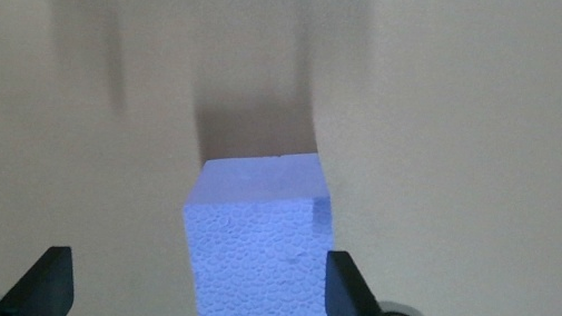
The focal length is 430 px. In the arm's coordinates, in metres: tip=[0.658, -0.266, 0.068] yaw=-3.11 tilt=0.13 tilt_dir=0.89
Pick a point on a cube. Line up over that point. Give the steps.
Cube: at (256, 243)
Where the gripper would land: (204, 255)
Gap right in the image ≈ 0.022 m
Gap up in the image ≈ 0.007 m
Image right, in the arm's axes = (cos(yaw), sin(yaw)) = (cos(-3.11), sin(-3.11)) = (-1.000, -0.032)
Image up, in the arm's axes = (-sin(yaw), cos(yaw)) = (0.032, -1.000)
Move = gap right · image right + gap up · image up = 0.022 · (-1.000, -0.032) + 0.007 · (0.032, -1.000) = (-0.022, -0.008) m
New position = tip + move = (0.658, -0.266) + (-0.022, -0.008) = (0.636, -0.274) m
Length of the move = √((-0.022)² + (-0.008)²) = 0.023 m
Lined up to begin with (within 0.02 m)? 0.023 ≥ 0.02, so no
